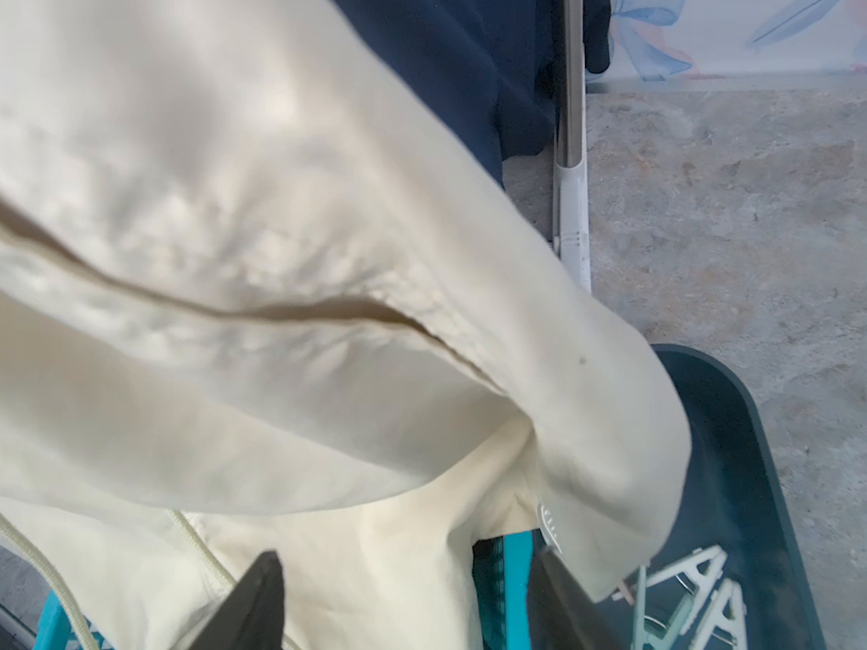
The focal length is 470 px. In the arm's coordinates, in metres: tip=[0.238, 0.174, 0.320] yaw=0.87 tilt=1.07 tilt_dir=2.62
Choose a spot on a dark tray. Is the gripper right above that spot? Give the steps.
Dark tray: at (741, 443)
Going straight down, the gripper lands at: (546, 625)
Offset right in the image ≈ 0.146 m
Offset up in the image ≈ 0.097 m
Image right, in the arm's axes = (cos(yaw), sin(yaw)) = (cos(0.87), sin(0.87)) = (0.645, 0.764)
Image up, in the arm's axes = (-sin(yaw), cos(yaw)) = (-0.764, 0.645)
Move = offset right · image right + offset up · image up = 0.146 · (0.645, 0.764) + 0.097 · (-0.764, 0.645) = (0.020, 0.174) m
Target = tip + move = (0.238, 0.174) + (0.020, 0.174) = (0.258, 0.348) m
Length of the move = √(0.020² + 0.174²) = 0.175 m
Lined up (within 0.02 m)? 0.175 ≥ 0.02, so no
